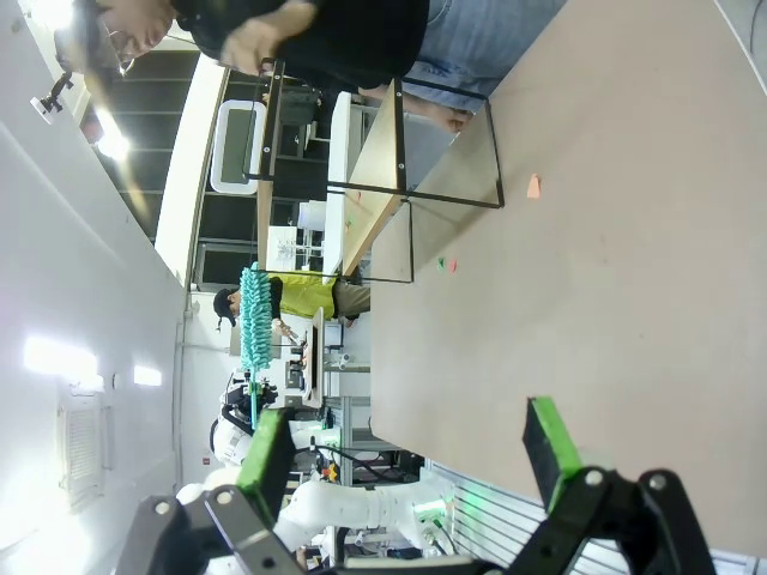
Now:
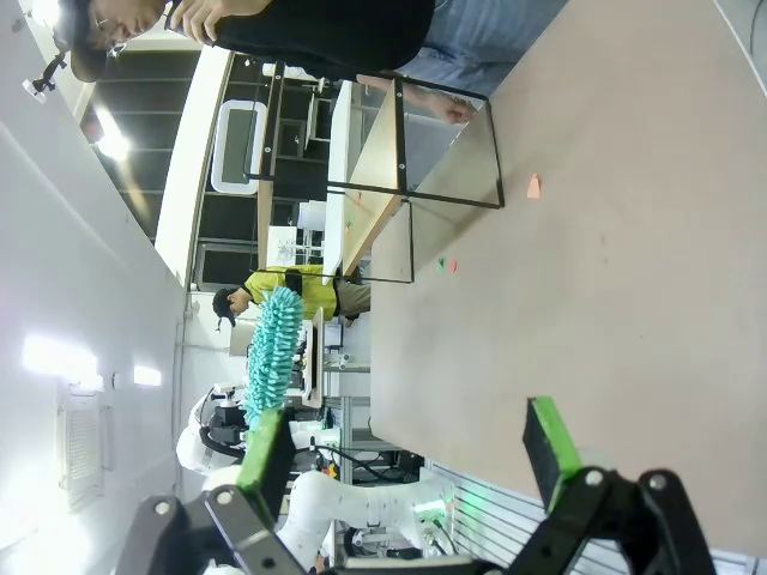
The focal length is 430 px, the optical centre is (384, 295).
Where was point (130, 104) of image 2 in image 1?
[130, 105]
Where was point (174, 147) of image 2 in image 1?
[174, 147]
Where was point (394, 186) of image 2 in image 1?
[394, 185]
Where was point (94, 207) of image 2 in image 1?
[94, 208]
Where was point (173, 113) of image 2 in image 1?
[173, 113]
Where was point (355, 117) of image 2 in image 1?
[355, 117]
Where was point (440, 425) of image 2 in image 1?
[440, 425]
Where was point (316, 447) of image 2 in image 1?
[317, 447]
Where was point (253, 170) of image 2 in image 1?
[252, 170]
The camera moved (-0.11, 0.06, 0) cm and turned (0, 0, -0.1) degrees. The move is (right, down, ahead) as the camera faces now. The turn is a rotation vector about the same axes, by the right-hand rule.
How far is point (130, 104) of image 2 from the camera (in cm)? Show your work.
In image 1: (130, 105)
Lens distortion: too large to triangulate
Estimated depth ~ 466.3 cm
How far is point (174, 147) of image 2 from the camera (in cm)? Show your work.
In image 1: (174, 147)
Lens distortion: too large to triangulate
Estimated depth ~ 487.6 cm
